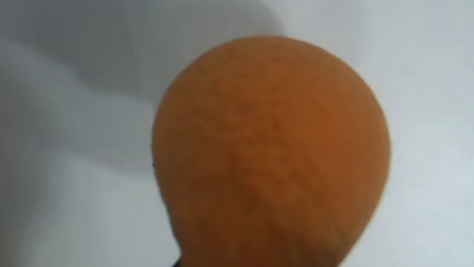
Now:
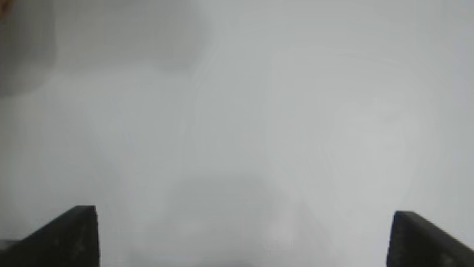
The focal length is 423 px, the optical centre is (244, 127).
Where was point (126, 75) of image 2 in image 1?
out of view
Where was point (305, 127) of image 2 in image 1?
out of view
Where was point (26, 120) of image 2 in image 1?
out of view
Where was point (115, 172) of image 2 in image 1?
out of view
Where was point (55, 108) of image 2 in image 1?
out of view
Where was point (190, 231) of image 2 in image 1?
out of view
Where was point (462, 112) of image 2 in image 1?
out of view
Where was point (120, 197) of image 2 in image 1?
out of view
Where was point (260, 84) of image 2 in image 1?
out of view
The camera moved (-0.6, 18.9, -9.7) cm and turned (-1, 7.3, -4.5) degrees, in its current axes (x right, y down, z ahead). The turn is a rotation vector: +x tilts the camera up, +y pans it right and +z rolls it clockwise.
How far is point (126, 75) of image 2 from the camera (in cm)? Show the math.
In image 1: out of view, so can't triangulate
Depth by eye ≈ 32.4 cm
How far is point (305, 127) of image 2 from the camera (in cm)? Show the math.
In image 1: out of view, so can't triangulate
Depth by eye ≈ 32.9 cm
